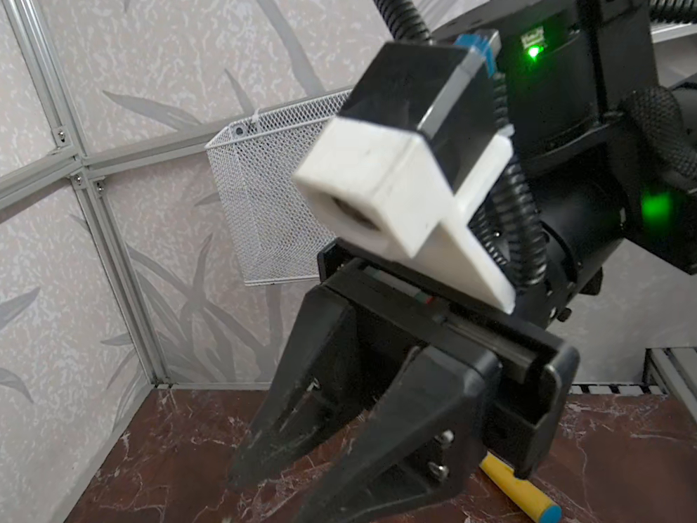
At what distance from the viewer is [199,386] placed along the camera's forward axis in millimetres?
795

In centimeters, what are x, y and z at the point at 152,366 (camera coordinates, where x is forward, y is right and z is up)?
(80.7, -36.1, -18.2)

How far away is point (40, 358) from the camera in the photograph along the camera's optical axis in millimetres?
572

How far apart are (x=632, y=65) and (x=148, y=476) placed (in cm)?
62.5

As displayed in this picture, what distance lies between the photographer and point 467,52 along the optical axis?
126 mm

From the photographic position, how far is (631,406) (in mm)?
632

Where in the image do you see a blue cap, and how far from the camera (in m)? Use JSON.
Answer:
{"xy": [519, 493], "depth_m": 0.513}

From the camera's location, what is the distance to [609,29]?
8.25 inches

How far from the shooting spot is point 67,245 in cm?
64.4

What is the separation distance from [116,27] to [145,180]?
0.20 meters

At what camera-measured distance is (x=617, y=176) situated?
0.23m

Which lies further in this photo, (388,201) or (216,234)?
(216,234)

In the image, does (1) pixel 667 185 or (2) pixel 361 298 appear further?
(1) pixel 667 185

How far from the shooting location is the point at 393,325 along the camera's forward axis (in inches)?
7.21

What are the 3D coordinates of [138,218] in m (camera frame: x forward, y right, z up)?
(0.710, -0.337, 0.066)

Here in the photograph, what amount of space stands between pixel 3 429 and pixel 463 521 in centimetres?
54.3

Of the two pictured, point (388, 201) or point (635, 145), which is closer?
point (388, 201)

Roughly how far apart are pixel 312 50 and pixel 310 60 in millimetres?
11
